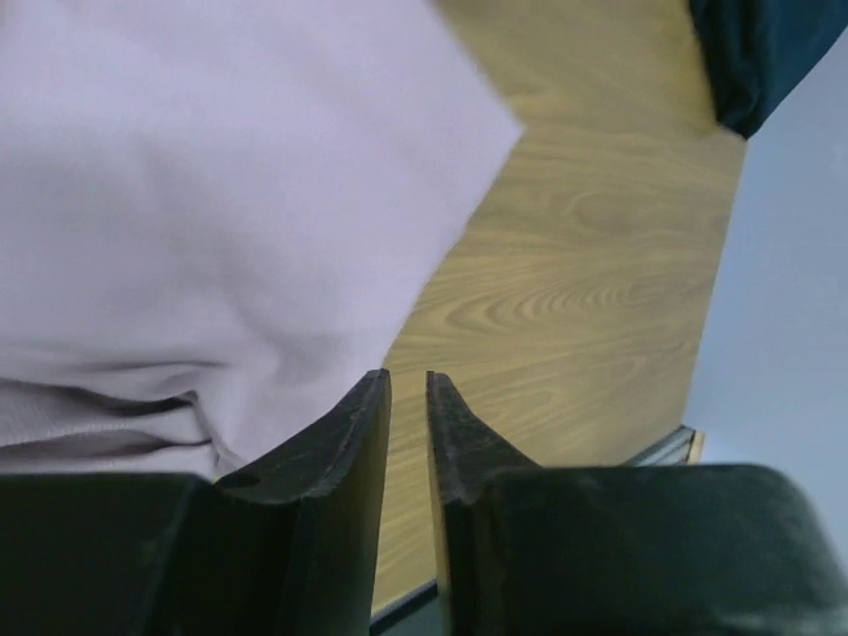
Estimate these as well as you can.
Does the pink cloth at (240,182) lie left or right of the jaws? left
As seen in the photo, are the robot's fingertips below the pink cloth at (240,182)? yes
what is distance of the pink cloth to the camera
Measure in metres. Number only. 0.175
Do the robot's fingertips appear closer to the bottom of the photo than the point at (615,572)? no
